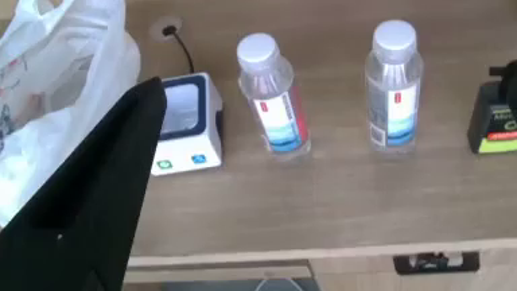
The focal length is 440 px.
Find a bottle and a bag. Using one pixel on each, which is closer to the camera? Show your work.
Bottle: pixel (267, 85), depth ≈ 41.7 cm
Bag: pixel (46, 81), depth ≈ 58.7 cm
Comparison: 41.7 < 58.7
Closer: bottle
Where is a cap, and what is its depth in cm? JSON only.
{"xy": [264, 53], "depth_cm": 40.4}
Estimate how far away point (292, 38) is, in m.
0.656
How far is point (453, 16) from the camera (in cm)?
61.2
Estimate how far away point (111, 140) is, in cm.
9.7
